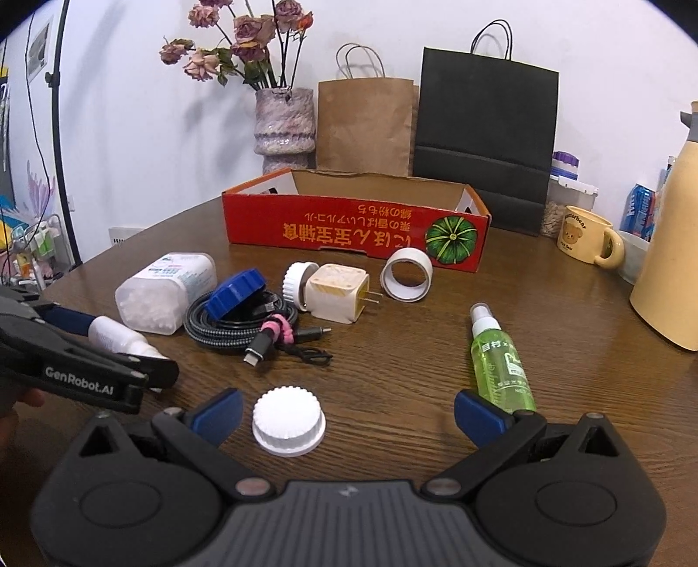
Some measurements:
Please compare the spot at pixel (622, 322) and the white ribbed cap at (287, 421) and say which is nearer to the camera.
Answer:
The white ribbed cap at (287, 421)
Does the green spray bottle at (501, 371) lie beyond 300 millimeters of the camera? (Y/N)
Answer:
N
What depth does the camera see the spot at pixel (583, 339) at?
Answer:
258 millimeters
Judge whether the spot at pixel (444, 511) lies more than 20 millimeters away from the camera. (Y/N)
Answer:
Y
